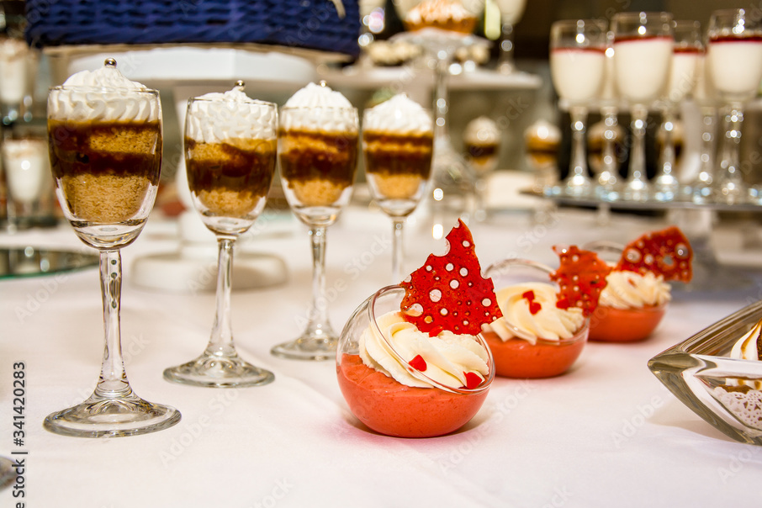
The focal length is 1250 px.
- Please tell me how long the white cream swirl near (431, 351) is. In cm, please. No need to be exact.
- 6 cm
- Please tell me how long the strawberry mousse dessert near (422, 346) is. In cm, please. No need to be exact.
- 10 cm
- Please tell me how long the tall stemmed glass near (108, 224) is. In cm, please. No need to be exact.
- 17 cm
